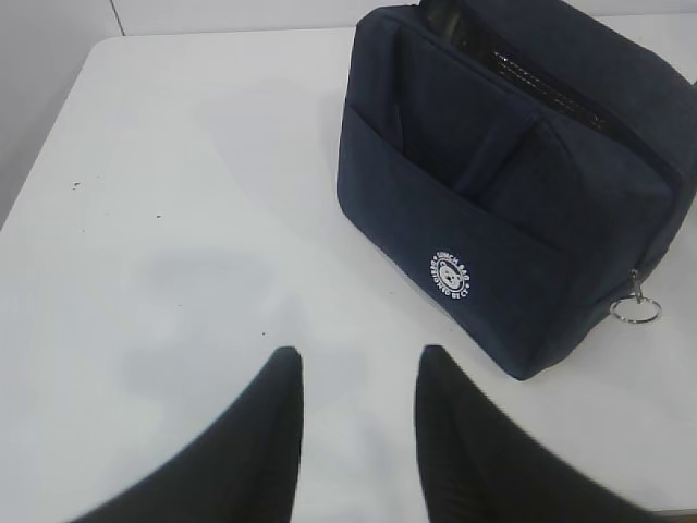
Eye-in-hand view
**Question:** How far is the lunch bag at pixel (512,184) from the end of the gripper fingers?
**Answer:** 21.2 cm

